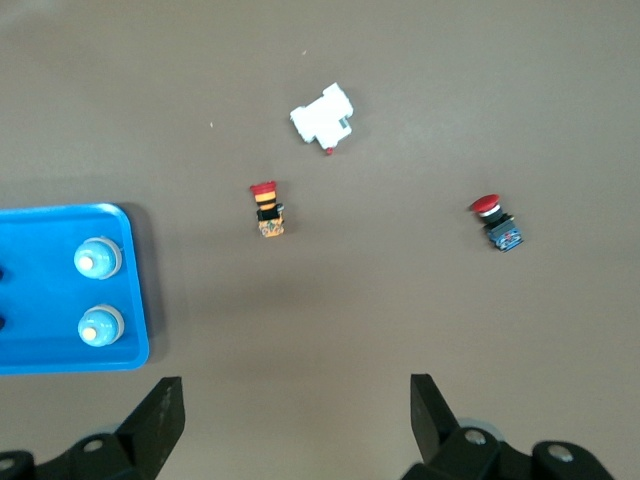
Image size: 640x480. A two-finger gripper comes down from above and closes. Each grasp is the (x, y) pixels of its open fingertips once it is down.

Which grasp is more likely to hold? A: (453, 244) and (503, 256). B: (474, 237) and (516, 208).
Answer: B

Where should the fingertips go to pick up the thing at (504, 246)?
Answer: [[476, 231], [513, 211]]

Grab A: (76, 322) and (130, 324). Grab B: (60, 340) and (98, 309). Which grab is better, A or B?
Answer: A

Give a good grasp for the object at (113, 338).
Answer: [[88, 302], [119, 345]]

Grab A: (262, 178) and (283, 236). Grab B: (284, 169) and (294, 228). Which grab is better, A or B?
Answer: A

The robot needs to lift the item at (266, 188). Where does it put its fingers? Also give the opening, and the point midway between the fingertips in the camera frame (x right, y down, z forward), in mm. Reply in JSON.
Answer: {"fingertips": [[253, 212], [291, 204]], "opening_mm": 58, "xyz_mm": [-74, -49, 570]}

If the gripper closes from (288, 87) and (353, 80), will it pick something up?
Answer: No

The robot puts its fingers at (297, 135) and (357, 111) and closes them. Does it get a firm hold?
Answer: Yes

